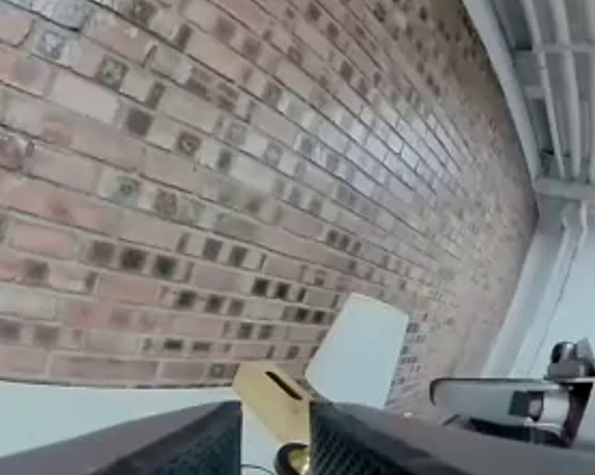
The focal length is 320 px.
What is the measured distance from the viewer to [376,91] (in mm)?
896

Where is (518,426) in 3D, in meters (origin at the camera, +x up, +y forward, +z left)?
(-0.143, 0.202, -0.171)

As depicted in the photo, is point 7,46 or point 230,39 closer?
point 7,46

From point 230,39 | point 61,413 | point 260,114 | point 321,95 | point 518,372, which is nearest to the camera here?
point 61,413

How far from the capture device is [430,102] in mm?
1105

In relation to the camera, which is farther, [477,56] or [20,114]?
[477,56]

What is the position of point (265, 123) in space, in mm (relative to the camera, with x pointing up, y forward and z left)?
(249, 683, 68)

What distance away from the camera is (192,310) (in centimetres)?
68.0

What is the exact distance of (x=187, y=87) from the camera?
1.812 ft

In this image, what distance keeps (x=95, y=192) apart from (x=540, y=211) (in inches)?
153.05

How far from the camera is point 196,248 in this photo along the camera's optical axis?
65.1 centimetres

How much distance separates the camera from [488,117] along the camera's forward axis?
1516 mm

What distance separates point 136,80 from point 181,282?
0.399 metres

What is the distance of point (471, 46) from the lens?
1.245 meters

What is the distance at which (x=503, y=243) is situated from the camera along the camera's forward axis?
2273 millimetres

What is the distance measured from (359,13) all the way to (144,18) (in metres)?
0.581

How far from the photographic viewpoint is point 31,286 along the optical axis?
0.449 meters

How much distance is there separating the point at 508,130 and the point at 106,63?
6.937 ft

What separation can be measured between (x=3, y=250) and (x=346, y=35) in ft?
2.929

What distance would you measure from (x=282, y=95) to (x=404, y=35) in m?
0.549

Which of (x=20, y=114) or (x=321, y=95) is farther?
(x=321, y=95)

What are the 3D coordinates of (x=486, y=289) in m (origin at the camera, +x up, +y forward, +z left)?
(-0.375, 2.224, -1.404)

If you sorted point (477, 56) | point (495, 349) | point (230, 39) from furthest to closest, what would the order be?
point (495, 349) > point (477, 56) > point (230, 39)
